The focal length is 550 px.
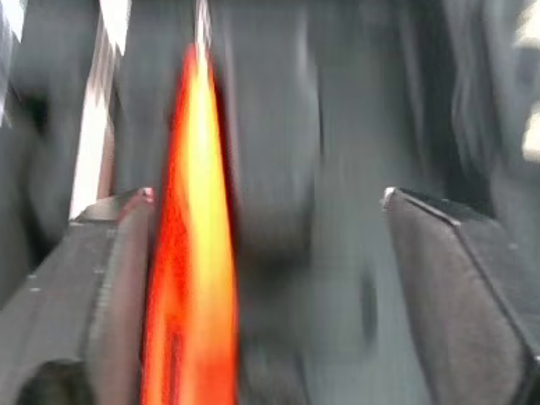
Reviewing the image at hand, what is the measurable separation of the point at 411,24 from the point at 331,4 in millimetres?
21

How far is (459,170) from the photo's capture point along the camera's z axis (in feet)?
0.43

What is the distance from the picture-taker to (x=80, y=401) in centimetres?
6.2

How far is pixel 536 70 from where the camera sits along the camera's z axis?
0.13m

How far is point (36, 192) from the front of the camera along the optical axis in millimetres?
108

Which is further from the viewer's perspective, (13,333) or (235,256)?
(235,256)

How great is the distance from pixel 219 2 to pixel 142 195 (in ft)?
0.17

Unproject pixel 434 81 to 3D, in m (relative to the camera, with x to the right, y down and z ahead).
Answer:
(0.040, -0.030, 0.136)

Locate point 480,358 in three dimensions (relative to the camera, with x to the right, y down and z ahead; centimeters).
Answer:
(2.6, 1.9, 7.1)

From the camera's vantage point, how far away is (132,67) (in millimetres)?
120

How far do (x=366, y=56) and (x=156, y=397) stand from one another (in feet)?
0.30

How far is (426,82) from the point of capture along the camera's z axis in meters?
0.14

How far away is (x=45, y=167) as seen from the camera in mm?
110

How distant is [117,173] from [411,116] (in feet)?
0.23

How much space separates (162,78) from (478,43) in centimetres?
7.5

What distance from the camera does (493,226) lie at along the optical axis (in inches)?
3.22

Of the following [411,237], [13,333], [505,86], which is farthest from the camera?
[505,86]

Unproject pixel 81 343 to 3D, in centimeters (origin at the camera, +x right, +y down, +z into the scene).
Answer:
(-2.1, 1.6, 6.1)

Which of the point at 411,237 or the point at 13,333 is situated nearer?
the point at 13,333

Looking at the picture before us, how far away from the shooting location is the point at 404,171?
0.430 ft

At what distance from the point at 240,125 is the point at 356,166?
0.098 feet

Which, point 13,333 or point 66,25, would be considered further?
point 66,25

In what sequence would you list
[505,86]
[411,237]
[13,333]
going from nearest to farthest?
[13,333] → [411,237] → [505,86]
